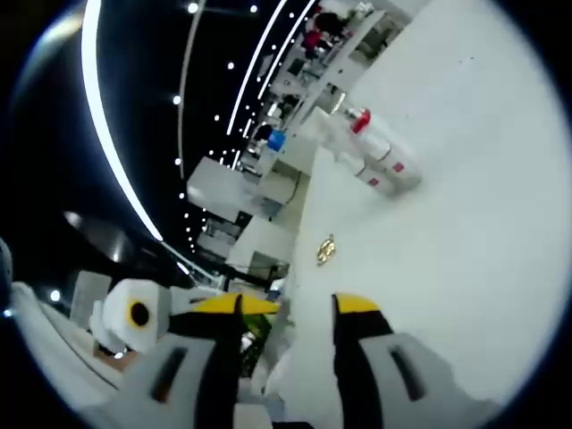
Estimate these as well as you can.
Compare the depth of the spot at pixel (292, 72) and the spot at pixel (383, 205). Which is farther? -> For the spot at pixel (292, 72) versus the spot at pixel (383, 205), the deeper object is the spot at pixel (292, 72).
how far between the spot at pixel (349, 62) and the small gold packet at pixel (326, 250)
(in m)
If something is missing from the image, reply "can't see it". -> The estimated distance from the small gold packet at pixel (326, 250) to the spot at pixel (349, 62) is 2.07 m.
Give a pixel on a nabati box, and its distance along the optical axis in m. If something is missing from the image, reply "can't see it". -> can't see it
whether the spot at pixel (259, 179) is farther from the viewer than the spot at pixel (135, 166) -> Yep
